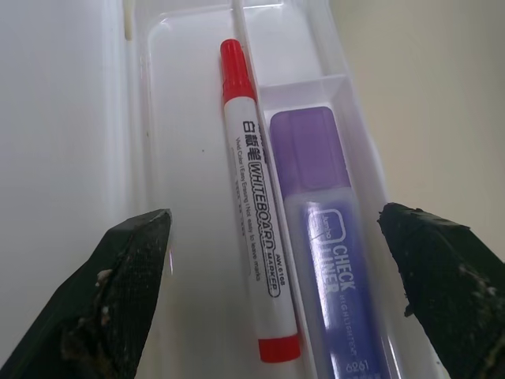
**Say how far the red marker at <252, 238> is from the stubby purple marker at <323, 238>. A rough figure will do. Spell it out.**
two centimetres

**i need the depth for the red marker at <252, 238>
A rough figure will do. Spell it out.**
eleven centimetres

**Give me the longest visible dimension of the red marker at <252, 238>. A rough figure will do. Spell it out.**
twelve centimetres

